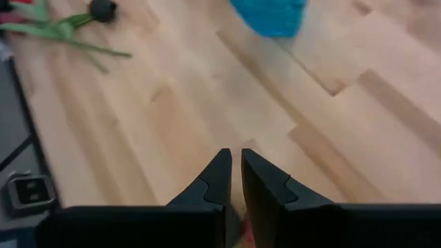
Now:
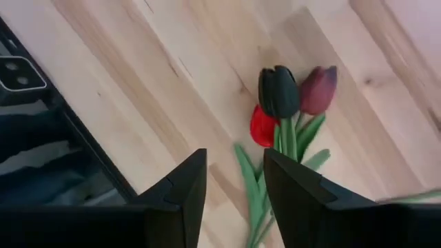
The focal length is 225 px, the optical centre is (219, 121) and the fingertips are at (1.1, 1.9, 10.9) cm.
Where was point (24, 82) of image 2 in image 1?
[35, 197]
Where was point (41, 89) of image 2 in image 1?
[48, 203]
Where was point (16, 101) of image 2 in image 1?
[27, 213]
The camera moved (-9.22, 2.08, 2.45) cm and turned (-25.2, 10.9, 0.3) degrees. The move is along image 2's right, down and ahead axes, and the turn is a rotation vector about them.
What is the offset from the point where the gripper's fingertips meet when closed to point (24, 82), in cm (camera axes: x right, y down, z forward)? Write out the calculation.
In image 1: (35, 197)
Lens distortion: small
Corrected for the turn = (35, 197) rotated by (25.2, -10.9, -0.3) degrees = (-36, 101)
Shift in x = -36 − 24 = -60 px
Pixels from centre = -36 − 219 = -255 px
Depth = (focal length × move right − pixels from centre × move ahead) / shift = (225 × (-9.22) − (-255) × 2.45) / (-60) = (-2074.5 − (-624.75)) / (-60) = -1449.75 / (-60) = 24.2 cm
Right of the camera ≈ -21.3 cm
Down from the camera ≈ -4.2 cm
Offset = (right, down, depth) − fingertips = (-21.3, -4.2, 24.2) − (1.1, 1.9, 10.9) = (-22.4, -6.1, 13.3) cm
Is that point where the fingertips would close? no
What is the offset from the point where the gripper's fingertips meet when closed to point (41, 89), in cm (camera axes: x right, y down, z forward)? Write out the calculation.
In image 1: (48, 203)
Lens distortion: small
Corrected for the turn = (48, 203) rotated by (25.2, -10.9, -0.3) degrees = (-16, 107)
Shift in x = -16 − 41 = -57 px
Pixels from centre = -16 − 219 = -235 px
Depth = (focal length × move right − pixels from centre × move ahead) / shift = (225 × (-9.22) − (-235) × 2.45) / (-57) = (-2074.5 − (-575.75)) / (-57) = -1498.75 / (-57) = 26.3 cm
Right of the camera ≈ -21.2 cm
Down from the camera ≈ -3.8 cm
Offset = (right, down, depth) − fingertips = (-21.2, -3.8, 26.3) − (1.1, 1.9, 10.9) = (-22.3, -5.7, 15.4) cm
Is that point where the fingertips would close? no
